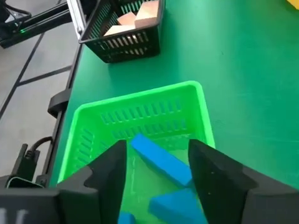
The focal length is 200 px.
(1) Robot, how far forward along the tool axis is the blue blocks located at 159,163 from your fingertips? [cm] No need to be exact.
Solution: 4 centimeters or so.
